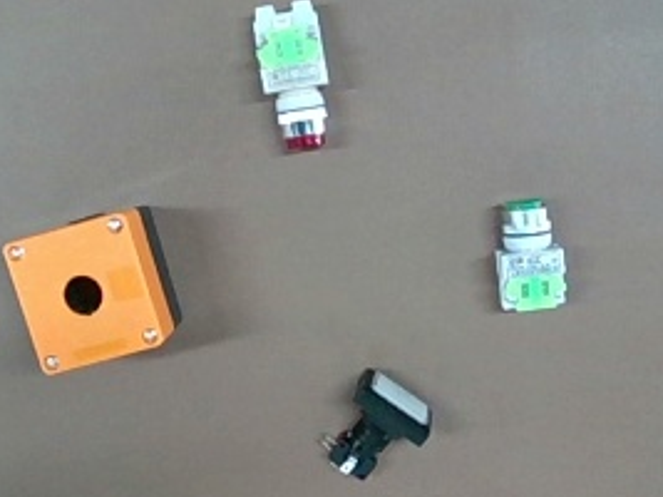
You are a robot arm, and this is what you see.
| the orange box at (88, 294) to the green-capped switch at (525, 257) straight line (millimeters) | 251 |
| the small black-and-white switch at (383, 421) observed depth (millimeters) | 571 |
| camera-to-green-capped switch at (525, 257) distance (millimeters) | 562 |
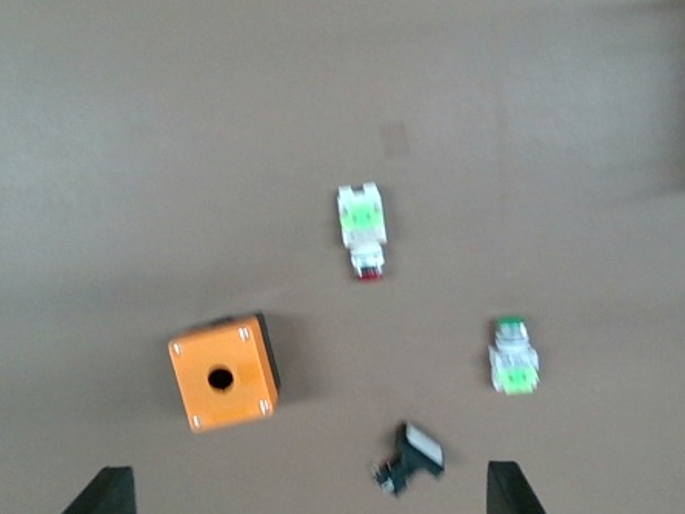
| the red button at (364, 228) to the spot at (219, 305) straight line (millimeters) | 153 |
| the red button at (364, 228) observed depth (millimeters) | 516 |
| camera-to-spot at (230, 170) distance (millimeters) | 536 |
